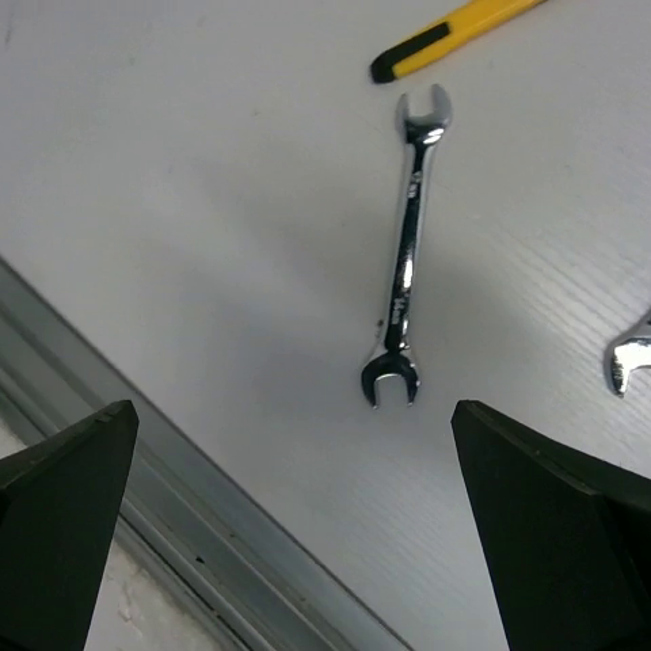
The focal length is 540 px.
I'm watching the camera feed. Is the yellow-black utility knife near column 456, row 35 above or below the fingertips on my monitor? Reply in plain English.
The yellow-black utility knife near column 456, row 35 appears above the fingertips in the picture.
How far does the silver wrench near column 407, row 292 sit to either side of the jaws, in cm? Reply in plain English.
The horizontal offset in the image from the tool tip to the silver wrench near column 407, row 292 is 5.4 centimetres right.
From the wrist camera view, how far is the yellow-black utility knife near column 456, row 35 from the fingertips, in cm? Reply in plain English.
The straight-line distance between the gripper tips and the yellow-black utility knife near column 456, row 35 is 19.1 centimetres.
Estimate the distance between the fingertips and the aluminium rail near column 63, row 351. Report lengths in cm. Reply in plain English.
The aluminium rail near column 63, row 351 sits 24.3 centimetres from the gripper's fingertips.
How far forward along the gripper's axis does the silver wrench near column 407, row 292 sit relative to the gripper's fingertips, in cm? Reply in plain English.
Looking down the gripper's axis, the fingertips are behind the silver wrench near column 407, row 292 by 10.0 centimetres.
